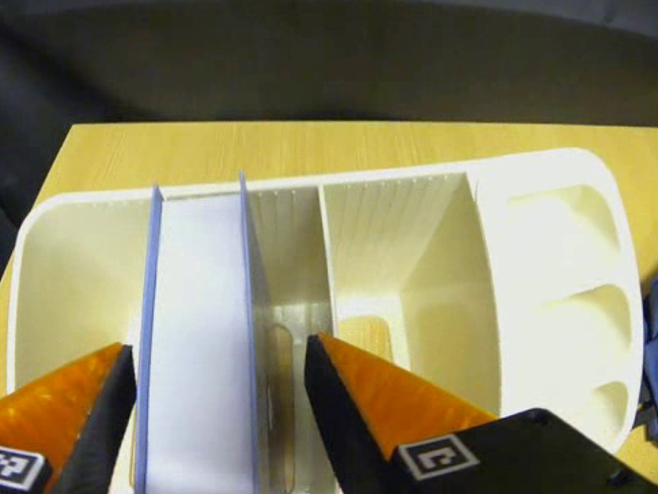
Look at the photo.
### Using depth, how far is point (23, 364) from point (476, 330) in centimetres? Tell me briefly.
About 25.6 centimetres apart.

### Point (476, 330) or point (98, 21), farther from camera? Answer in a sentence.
Point (98, 21) is further away.

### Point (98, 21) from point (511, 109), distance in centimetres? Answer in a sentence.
The distance is about 50.0 centimetres.

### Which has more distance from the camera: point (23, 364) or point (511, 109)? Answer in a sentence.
Point (511, 109) is the more distant one.

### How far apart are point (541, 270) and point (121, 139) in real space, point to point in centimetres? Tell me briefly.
Roughly 47.7 centimetres.

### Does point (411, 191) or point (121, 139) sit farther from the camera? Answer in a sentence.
Point (121, 139) is further.

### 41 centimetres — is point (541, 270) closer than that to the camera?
yes

